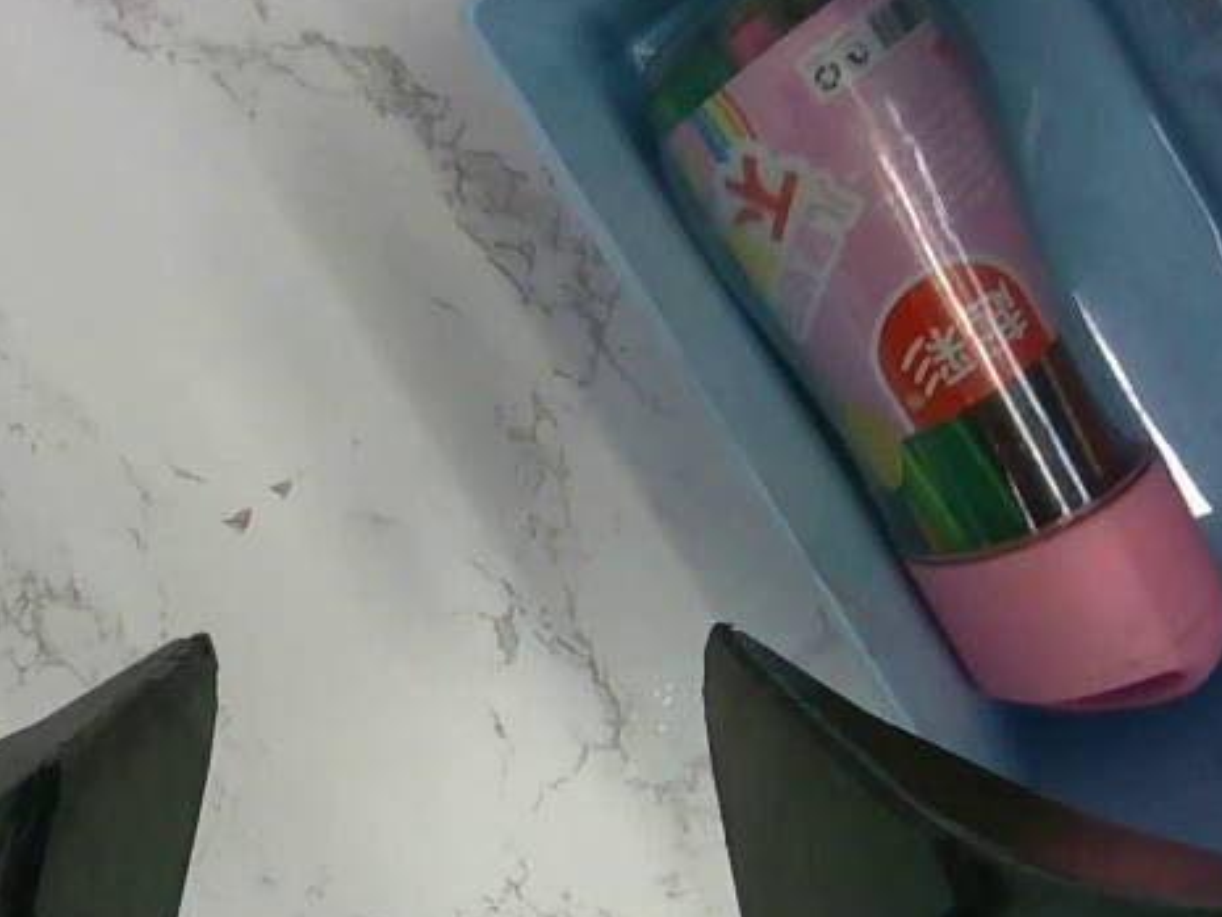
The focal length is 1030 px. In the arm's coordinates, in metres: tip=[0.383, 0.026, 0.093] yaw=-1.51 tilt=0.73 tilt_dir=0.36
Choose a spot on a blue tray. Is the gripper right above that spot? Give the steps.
Blue tray: pixel (1149, 179)
Going straight down, the gripper lands at: (552, 550)
Error right in the image ≈ 0.108 m
Error up in the image ≈ 0.074 m
Image right, in the arm's axes = (cos(yaw), sin(yaw)) = (cos(-1.51), sin(-1.51)) = (0.061, -0.998)
Image up, in the arm's axes = (-sin(yaw), cos(yaw)) = (0.998, 0.061)
Move = error right * image right + error up * image up = 0.108 * (0.061, -0.998) + 0.074 * (0.998, 0.061) = (0.080, -0.103) m
Target = tip + move = (0.383, 0.026) + (0.080, -0.103) = (0.463, -0.077) m
Distance to move = sqrt(0.080^2 + (-0.103)^2) = 0.130 m
Lined up (within 0.02 m)? 0.130 >= 0.02, so no
